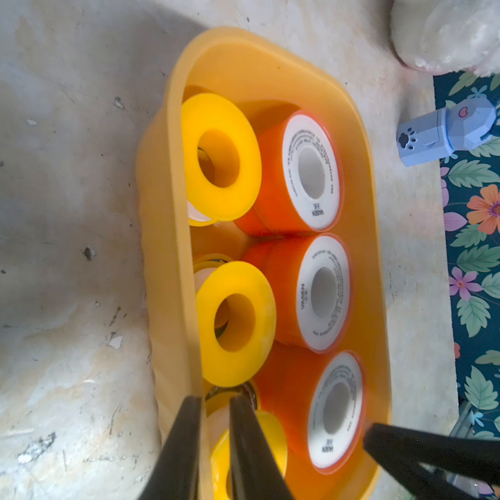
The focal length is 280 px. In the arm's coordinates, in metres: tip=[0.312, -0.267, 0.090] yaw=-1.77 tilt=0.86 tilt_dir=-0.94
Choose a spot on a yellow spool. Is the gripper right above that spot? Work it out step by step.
Yellow spool: at (220, 141)
Going straight down, the gripper lands at: (136, 362)
Gap right in the picture ~ 0.022 m
Gap up in the picture ~ 0.108 m
Picture right, in the arm's axes = (cos(yaw), sin(yaw)) = (cos(-1.77), sin(-1.77)) = (-0.198, -0.980)
Picture up, in the arm's axes = (-sin(yaw), cos(yaw)) = (0.980, -0.198)
Move = gap right * picture right + gap up * picture up = 0.022 * (-0.198, -0.980) + 0.108 * (0.980, -0.198) = (0.101, -0.043) m
Goal = tip + move = (0.312, -0.267) + (0.101, -0.043) = (0.413, -0.310) m
Length of the move = sqrt(0.101**2 + (-0.043)**2) = 0.110 m
Lined up (within 0.02 m)? 0.110 >= 0.02, so no
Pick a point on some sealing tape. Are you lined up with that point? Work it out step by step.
Sealing tape: at (300, 198)
Going straight down, the gripper lands at: (136, 362)
Gap right in the picture ~ 0.076 m
Gap up in the picture ~ 0.087 m
Picture right, in the arm's axes = (cos(yaw), sin(yaw)) = (cos(-1.77), sin(-1.77)) = (-0.198, -0.980)
Picture up, in the arm's axes = (-sin(yaw), cos(yaw)) = (0.980, -0.198)
Move = gap right * picture right + gap up * picture up = 0.076 * (-0.198, -0.980) + 0.087 * (0.980, -0.198) = (0.070, -0.092) m
Goal = tip + move = (0.312, -0.267) + (0.070, -0.092) = (0.382, -0.359) m
Length of the move = sqrt(0.070**2 + (-0.092)**2) = 0.116 m
Lined up (within 0.02 m)? 0.116 >= 0.02, so no
